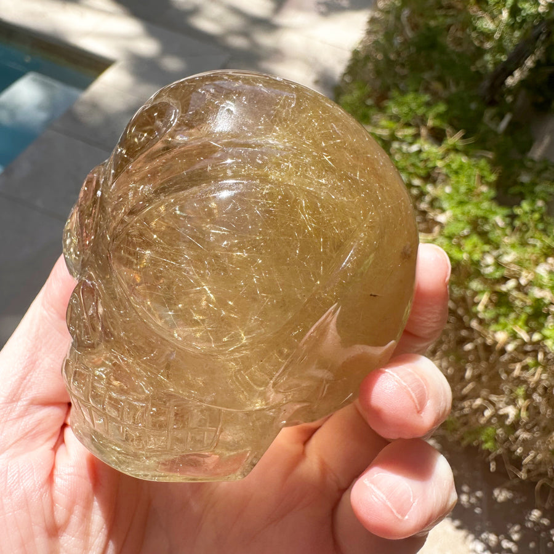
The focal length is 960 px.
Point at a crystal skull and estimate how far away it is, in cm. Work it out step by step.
Position in the image: (232, 277)
Opposite edges: (133, 474), (318, 95)
Size in the image = √((318 − 133)² + (474 − 95)²) = 422 px
Actual size ≈ 7.6 cm
Depth = focal length × actual size / size in the image = 960 × 7.6 / 422 = 17.3 cm
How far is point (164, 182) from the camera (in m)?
0.173
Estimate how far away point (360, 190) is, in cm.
17.1
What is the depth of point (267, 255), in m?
0.165
